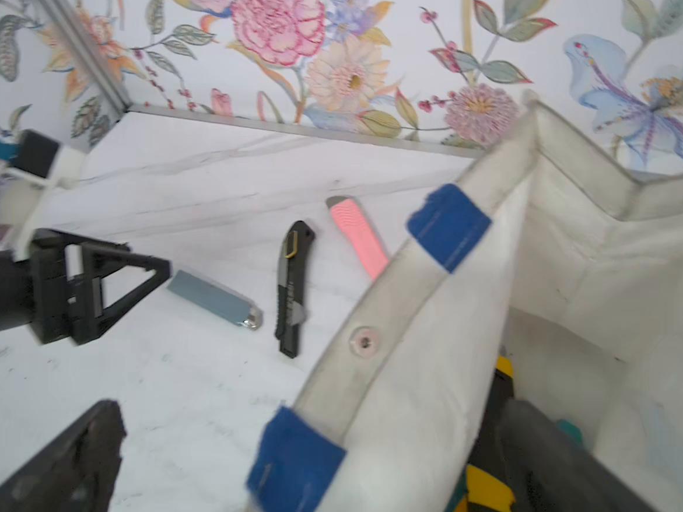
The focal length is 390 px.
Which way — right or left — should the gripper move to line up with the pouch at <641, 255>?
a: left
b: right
b
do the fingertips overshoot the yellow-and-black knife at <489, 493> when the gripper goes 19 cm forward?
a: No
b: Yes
b
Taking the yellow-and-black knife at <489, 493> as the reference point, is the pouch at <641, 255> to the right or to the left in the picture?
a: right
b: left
a
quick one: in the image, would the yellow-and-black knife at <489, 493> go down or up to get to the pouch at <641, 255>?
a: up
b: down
a
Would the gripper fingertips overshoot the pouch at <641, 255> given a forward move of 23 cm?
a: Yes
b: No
a
